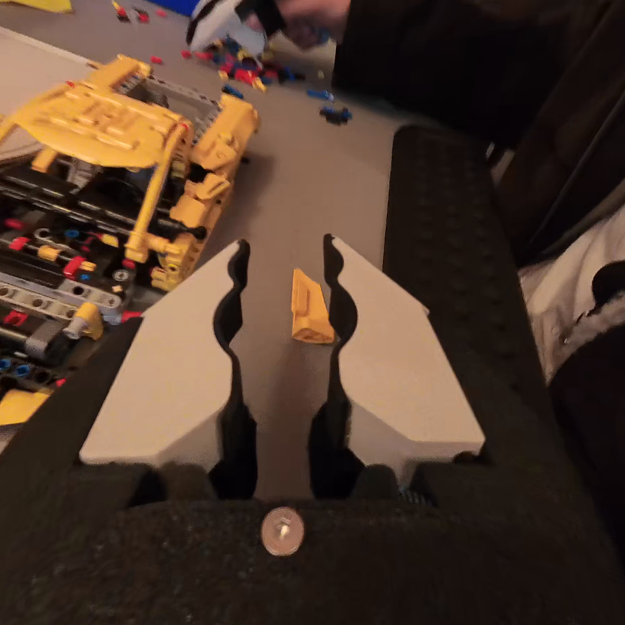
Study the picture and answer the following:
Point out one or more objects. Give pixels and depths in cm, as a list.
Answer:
- grey table [303, 170]: 31.6 cm
- half-built yellow lego car [82, 199]: 17.2 cm

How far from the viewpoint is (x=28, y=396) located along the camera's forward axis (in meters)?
0.146

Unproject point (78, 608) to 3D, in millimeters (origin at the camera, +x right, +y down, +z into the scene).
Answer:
(-28, 34, 45)

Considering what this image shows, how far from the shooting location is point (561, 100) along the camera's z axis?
0.282 metres

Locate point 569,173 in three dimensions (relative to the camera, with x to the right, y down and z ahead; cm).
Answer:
(18.4, -10.4, 26.8)

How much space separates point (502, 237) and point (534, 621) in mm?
302

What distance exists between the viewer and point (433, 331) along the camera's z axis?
92 mm

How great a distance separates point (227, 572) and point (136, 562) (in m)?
0.012

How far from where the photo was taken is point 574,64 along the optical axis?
27.7 cm

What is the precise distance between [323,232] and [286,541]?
0.803 ft

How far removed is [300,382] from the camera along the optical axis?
0.209 metres

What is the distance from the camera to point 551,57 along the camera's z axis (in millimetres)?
338

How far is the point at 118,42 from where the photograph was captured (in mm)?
337

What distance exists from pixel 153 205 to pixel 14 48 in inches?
10.87

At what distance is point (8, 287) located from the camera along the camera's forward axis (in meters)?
0.162
